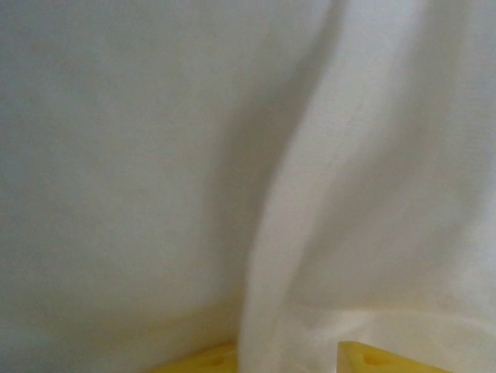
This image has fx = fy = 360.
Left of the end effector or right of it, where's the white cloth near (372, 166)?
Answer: right
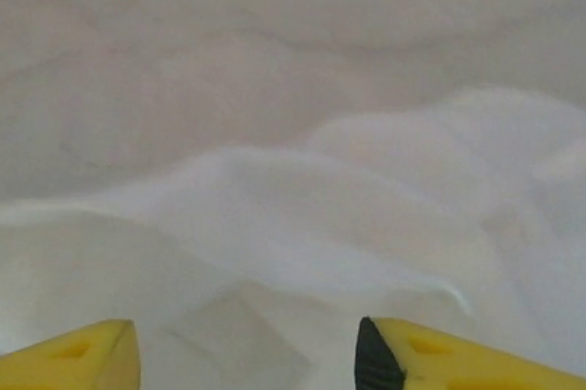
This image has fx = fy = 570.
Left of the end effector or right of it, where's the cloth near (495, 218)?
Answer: right
